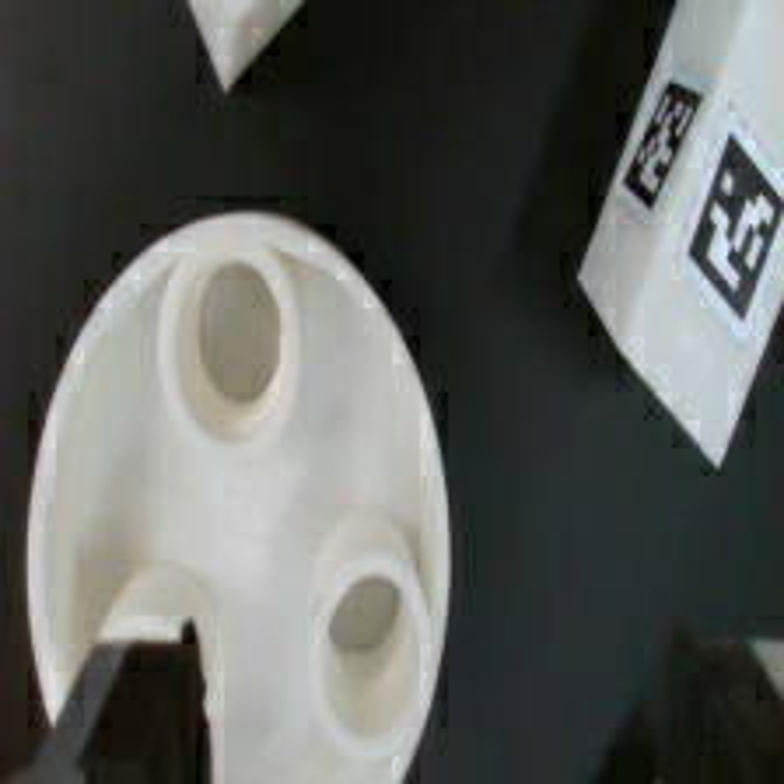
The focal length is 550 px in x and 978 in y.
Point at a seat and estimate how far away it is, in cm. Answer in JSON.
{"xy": [229, 491], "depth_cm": 15.3}
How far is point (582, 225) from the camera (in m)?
0.171
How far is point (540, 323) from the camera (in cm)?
17.2
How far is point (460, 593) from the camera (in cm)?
17.7
